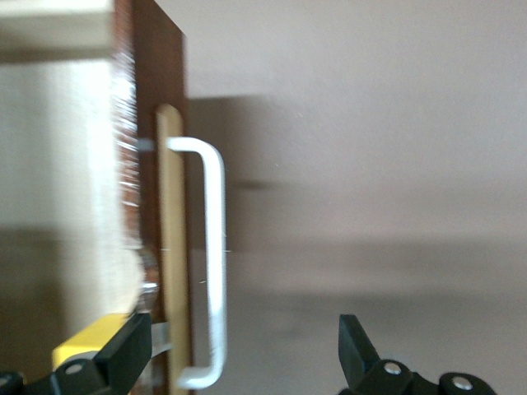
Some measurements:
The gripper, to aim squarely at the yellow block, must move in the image down.
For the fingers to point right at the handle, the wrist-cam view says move down.
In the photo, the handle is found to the left of the gripper.
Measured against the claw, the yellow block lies left.
